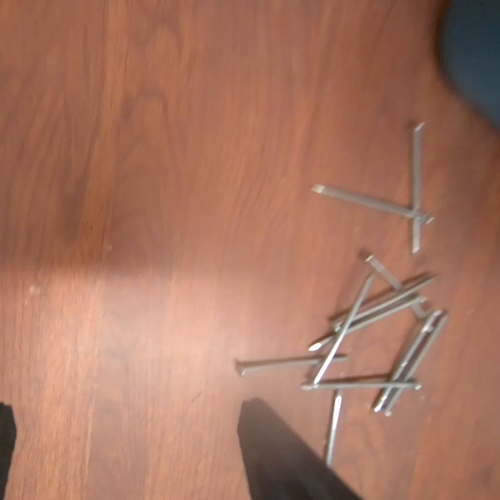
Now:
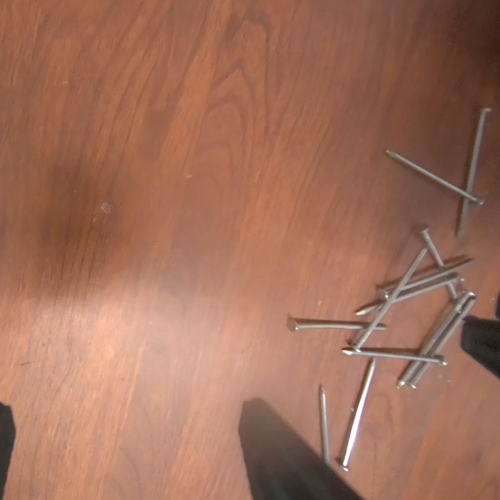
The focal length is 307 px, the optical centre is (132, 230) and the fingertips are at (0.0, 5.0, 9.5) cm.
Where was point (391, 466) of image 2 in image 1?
[381, 493]
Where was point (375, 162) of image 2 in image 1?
[302, 199]
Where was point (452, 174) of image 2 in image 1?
[394, 194]
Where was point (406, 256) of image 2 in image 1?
[356, 285]
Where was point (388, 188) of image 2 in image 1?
[322, 221]
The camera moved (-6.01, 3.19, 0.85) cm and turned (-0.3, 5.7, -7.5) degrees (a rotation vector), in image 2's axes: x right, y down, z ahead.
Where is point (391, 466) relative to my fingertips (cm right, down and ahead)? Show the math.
Match in image 1: (381, 493)
Lens distortion: small
Without the rotation = (381, 493) rotated by (0.3, -5.7, 7.5) degrees = (300, 499)
Shift in x = 300 - 391 = -91 px
Pixels from centre = 300 - 132 = 168 px
Depth = (focal length * move right - pixels from centre * move ahead) / shift = (307 * (-6.01) - 168 * 0.85) / (-91) = (-1845.07 - 142.8) / (-91) = -1987.87 / (-91) = 21.8 cm
Right of the camera ≈ 18.5 cm
Down from the camera ≈ 15.7 cm
Offset = (right, down, depth) - fingertips = (18.5, 15.7, 21.8) - (0.0, 5.0, 9.5) = (18.5, 10.7, 12.3) cm
Would closing now pinch that exact spot? no
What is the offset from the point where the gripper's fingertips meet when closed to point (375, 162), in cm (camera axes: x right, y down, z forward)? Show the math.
Match in image 1: (302, 199)
Lens distortion: small
Without the rotation = (302, 199) rotated by (0.3, -5.7, 7.5) degrees = (267, 218)
Shift in x = 267 - 375 = -108 px
Pixels from centre = 267 - 132 = 135 px
Depth = (focal length * move right - pixels from centre * move ahead) / shift = (307 * (-6.01) - 135 * 0.85) / (-108) = (-1845.07 - 114.75) / (-108) = -1959.82 / (-108) = 18.1 cm
Right of the camera ≈ 14.4 cm
Down from the camera ≈ -3.8 cm
Offset = (right, down, depth) - fingertips = (14.4, -3.8, 18.1) - (0.0, 5.0, 9.5) = (14.4, -8.8, 8.6) cm
Would closing now pinch that exact spot? no
